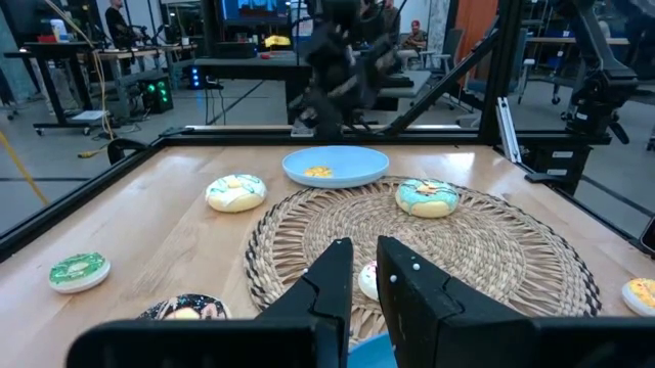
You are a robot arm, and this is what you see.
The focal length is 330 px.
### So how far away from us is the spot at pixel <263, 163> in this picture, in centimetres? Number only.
64.1

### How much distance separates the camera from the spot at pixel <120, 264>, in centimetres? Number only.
36.1

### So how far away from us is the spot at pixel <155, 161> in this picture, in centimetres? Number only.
65.8

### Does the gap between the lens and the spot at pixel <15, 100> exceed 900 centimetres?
Nope

